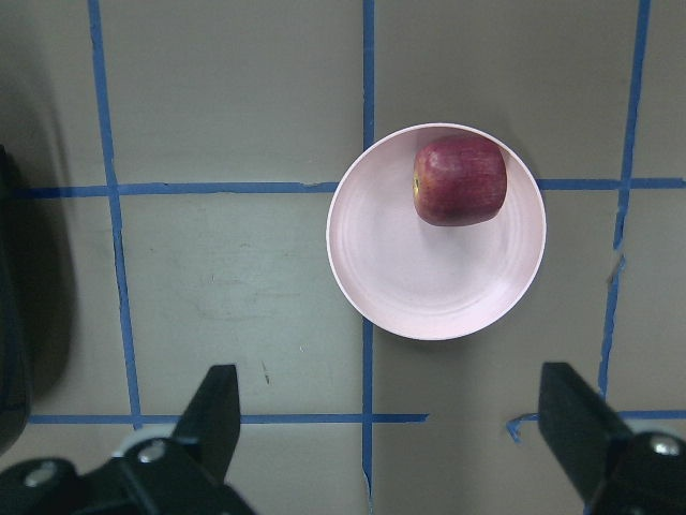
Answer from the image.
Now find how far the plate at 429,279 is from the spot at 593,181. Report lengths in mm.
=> 176 millimetres
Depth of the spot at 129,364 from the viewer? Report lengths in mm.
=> 503 millimetres
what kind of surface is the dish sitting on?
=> flat greyish-tan surface with a tape grid
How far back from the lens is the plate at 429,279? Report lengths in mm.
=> 476 millimetres
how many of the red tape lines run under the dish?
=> the tape lines are actually blue, not red, and two of them run under the dish.
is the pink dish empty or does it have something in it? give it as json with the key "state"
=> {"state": "has something in it"}
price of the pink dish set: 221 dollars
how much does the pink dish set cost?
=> the pink dish set costs 221 dollars.
